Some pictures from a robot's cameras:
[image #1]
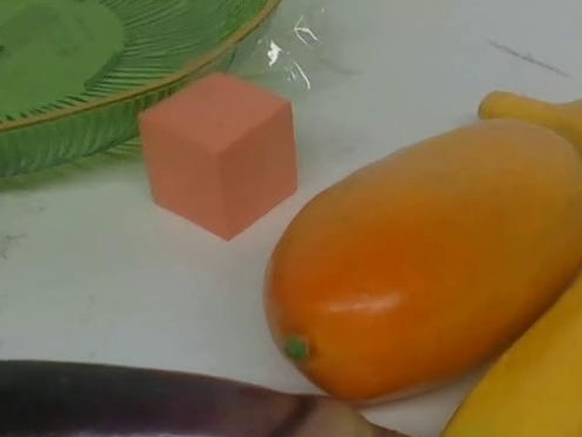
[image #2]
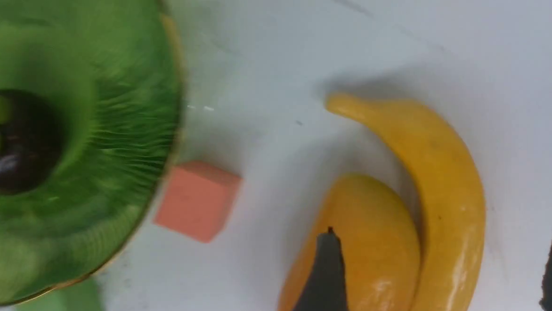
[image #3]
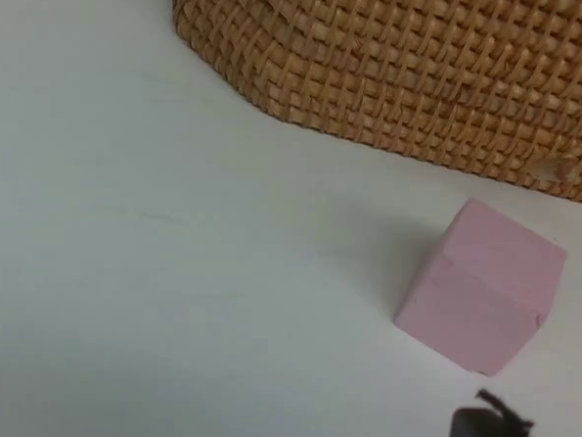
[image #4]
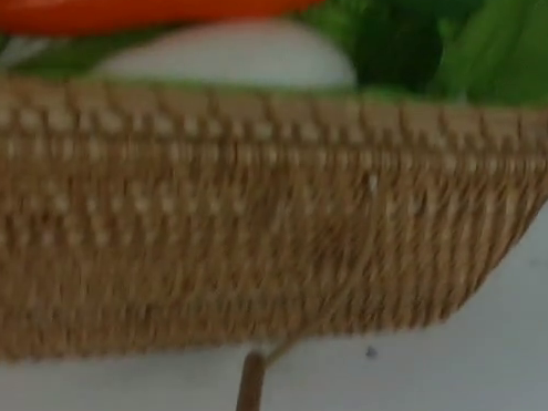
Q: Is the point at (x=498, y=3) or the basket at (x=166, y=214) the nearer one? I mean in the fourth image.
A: The basket at (x=166, y=214)
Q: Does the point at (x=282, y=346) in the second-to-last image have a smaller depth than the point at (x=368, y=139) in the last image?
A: Yes
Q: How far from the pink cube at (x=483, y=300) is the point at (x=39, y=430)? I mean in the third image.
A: ~12.9 cm
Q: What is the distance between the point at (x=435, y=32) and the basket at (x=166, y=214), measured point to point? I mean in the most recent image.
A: ~18.1 cm
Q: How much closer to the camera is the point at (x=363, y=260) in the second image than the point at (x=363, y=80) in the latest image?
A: 22.5 cm
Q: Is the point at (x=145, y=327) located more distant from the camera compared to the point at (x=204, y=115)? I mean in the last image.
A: Yes
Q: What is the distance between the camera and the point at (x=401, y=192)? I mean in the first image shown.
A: ~28.4 cm
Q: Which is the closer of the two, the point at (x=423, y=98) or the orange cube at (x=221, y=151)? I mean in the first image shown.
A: The orange cube at (x=221, y=151)
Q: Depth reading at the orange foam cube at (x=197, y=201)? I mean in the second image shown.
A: ~24.9 cm
